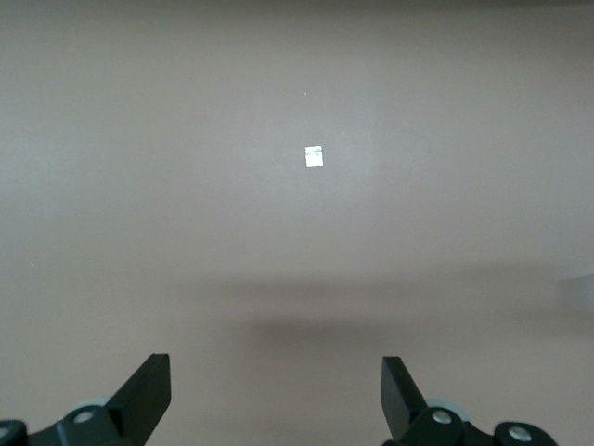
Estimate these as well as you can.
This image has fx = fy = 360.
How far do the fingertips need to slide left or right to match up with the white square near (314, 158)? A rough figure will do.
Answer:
Right: 3 cm
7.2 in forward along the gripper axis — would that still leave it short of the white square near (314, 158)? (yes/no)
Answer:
Yes
